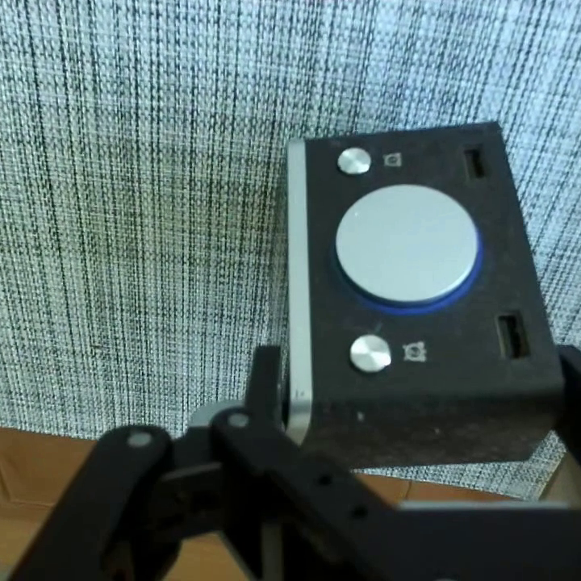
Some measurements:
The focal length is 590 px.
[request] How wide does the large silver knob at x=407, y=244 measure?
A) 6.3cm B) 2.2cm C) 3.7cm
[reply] C) 3.7cm
